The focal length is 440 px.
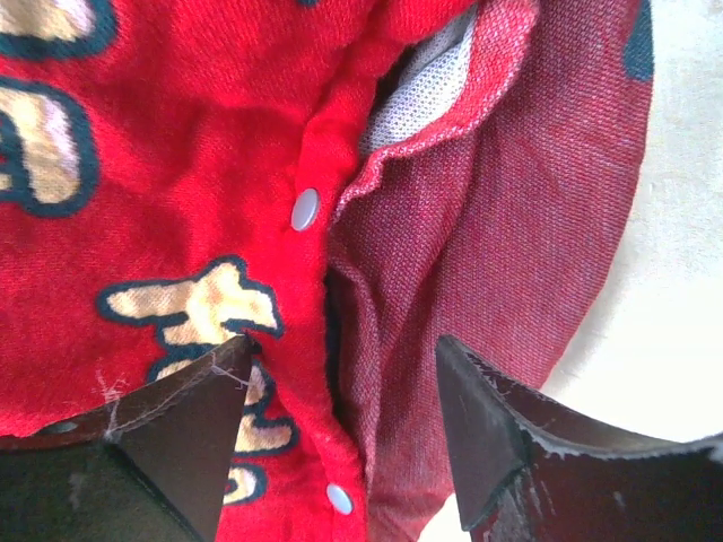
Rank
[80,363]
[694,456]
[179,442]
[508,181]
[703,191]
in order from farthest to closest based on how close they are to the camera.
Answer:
[703,191]
[508,181]
[80,363]
[179,442]
[694,456]

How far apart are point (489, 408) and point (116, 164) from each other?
0.356 ft

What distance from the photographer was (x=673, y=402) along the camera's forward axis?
0.798 ft

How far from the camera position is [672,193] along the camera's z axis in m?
0.248

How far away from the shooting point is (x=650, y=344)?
0.253 metres

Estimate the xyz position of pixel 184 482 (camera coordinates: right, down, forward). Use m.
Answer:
(-0.039, 0.044, 0.093)

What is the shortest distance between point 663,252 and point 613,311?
0.044m

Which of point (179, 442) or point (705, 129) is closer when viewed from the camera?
point (179, 442)

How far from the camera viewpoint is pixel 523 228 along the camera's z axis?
6.25 inches

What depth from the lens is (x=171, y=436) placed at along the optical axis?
8.6 cm

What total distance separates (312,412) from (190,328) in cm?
4.7

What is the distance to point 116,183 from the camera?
117 mm

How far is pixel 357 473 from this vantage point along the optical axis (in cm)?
14.4

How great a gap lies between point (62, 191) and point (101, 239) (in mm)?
15

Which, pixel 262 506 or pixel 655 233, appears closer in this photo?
pixel 262 506

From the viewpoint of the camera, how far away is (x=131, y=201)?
12.1 centimetres

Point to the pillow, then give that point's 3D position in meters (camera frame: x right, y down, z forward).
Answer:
(427, 79), at (0.017, -0.055, 0.123)

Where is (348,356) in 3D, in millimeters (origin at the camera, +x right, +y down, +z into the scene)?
(-6, 27, 144)
